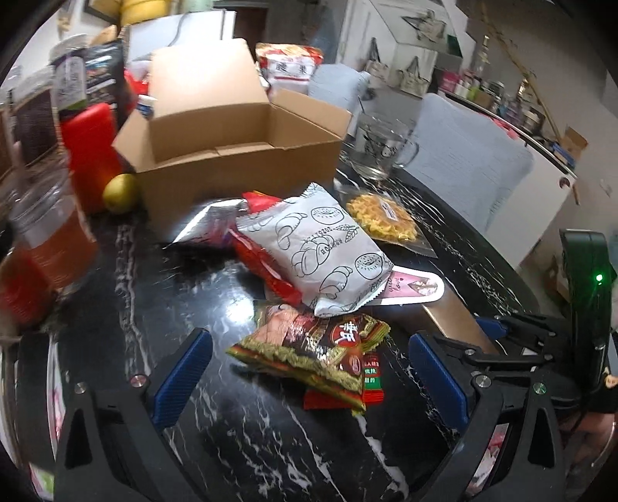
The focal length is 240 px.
- which is deeper pixel <175, 377> or pixel <111, 209>
Tell me briefly.
- Pixel <111, 209>, I'd say.
- What distance is pixel <219, 289> from the camera at? Tell me briefly.
- 20.1 centimeters, roughly.
- Give me the range from the camera to pixel <229, 327>. Tell me briefly.
- Maybe 17.9 centimeters.
- Does the camera see pixel <279, 379> from a shorter distance than pixel <142, 212>?
- yes
- Estimate how far from the lens pixel <486, 262> is. Tell me briefly.
- Roughly 28.9 centimeters.
